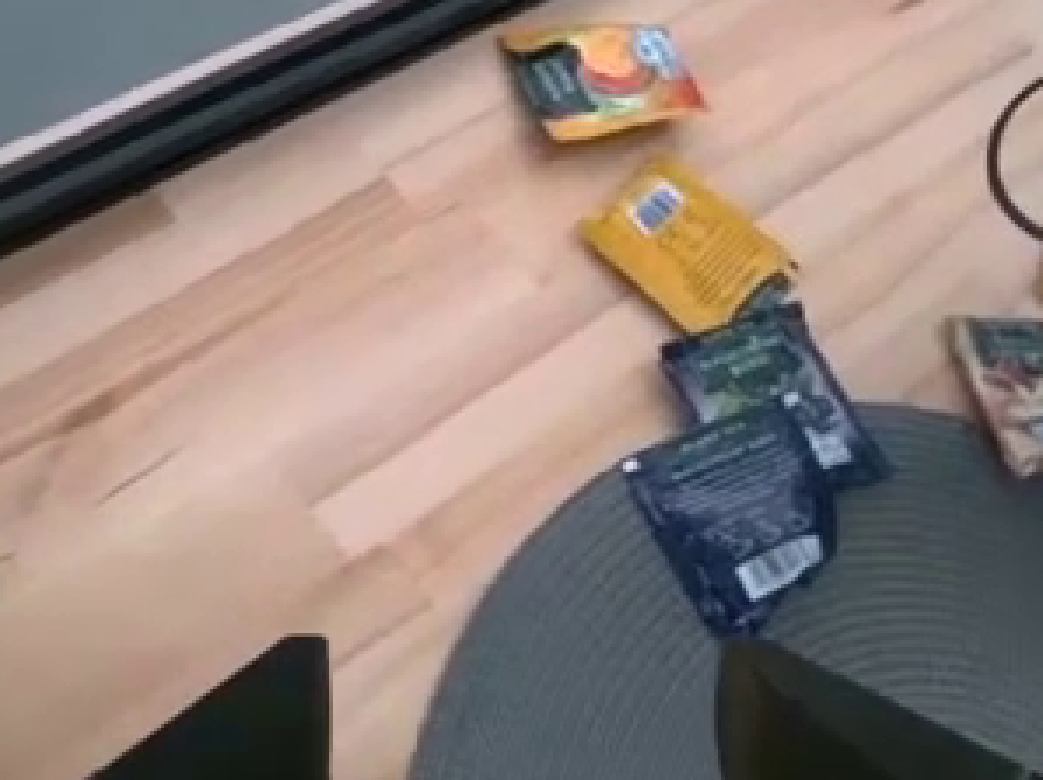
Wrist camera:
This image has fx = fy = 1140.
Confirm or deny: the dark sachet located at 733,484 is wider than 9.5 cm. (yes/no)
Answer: No
